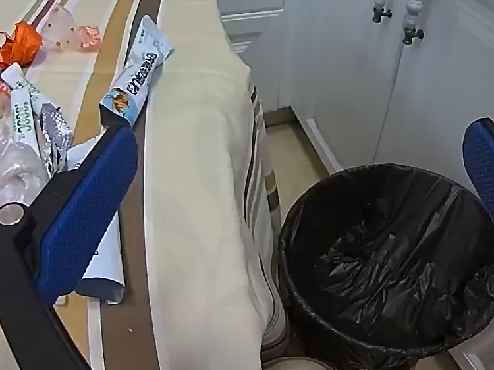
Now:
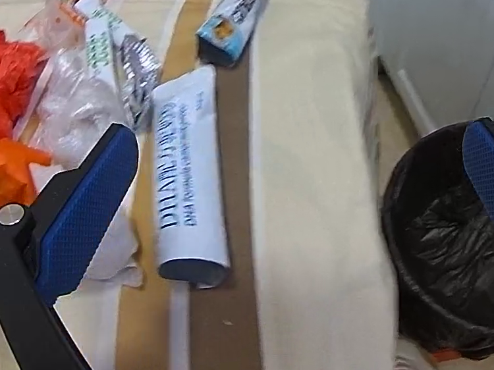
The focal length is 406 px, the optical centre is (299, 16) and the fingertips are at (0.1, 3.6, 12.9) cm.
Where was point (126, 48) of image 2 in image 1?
[44, 116]
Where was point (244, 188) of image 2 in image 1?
[139, 229]
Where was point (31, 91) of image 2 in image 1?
out of view
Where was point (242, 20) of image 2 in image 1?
[136, 92]
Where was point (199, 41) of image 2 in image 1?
[101, 110]
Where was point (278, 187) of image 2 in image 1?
[165, 228]
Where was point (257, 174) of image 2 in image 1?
[148, 219]
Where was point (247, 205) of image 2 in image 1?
[142, 242]
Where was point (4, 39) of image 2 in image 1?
out of view
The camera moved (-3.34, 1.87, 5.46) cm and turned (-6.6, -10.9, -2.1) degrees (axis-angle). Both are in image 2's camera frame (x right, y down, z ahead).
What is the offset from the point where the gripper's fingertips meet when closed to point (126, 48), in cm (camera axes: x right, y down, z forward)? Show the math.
Match in image 1: (44, 116)
Lens distortion: too large to triangulate
Estimated depth ≈ 25.5 cm
Right of the camera ≈ -11.6 cm
Down from the camera ≈ 2.1 cm
From the fingertips = (right, down, depth) - fingertips = (-11.6, 2.1, 25.5) - (0.1, 3.6, 12.9) = (-11.7, -1.5, 12.6) cm
Between the fingers? no
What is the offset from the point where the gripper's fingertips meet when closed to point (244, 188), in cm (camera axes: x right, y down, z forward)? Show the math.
Match in image 1: (139, 229)
Lens distortion: too large to triangulate
Estimated depth ≈ 18.7 cm
Right of the camera ≈ -2.7 cm
Down from the camera ≈ 8.5 cm
From the fingertips = (right, down, depth) - fingertips = (-2.7, 8.5, 18.7) - (0.1, 3.6, 12.9) = (-2.8, 4.9, 5.8) cm
Between the fingers? no
